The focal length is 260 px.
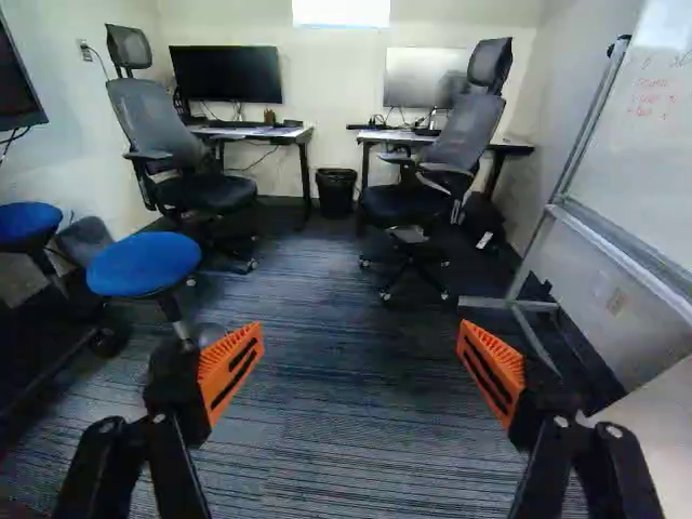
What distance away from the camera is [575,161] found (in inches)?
38.24

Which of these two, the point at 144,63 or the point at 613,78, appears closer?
the point at 613,78

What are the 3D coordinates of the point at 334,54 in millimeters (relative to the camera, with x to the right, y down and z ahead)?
(-162, -1651, 1950)

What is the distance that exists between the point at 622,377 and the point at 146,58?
268.5 centimetres

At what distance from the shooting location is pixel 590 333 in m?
1.205

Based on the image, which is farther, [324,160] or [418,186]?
[324,160]

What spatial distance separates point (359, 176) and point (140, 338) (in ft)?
6.786

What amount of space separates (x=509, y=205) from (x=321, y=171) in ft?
5.384

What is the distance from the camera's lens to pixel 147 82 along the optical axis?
138.6cm

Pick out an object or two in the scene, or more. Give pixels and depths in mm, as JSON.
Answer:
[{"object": "desks", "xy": [254, 132], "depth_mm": 1890}]

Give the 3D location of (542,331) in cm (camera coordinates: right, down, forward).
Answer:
(98.7, 32.5, 135.1)

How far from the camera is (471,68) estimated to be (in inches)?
47.64

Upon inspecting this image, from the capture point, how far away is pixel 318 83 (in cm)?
207.1

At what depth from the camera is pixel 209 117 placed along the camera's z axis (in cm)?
229.6

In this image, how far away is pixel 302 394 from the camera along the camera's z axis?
3.482ft

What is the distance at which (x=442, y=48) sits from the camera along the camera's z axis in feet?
5.799

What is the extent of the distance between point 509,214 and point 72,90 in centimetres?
301.3

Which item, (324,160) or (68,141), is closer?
(68,141)
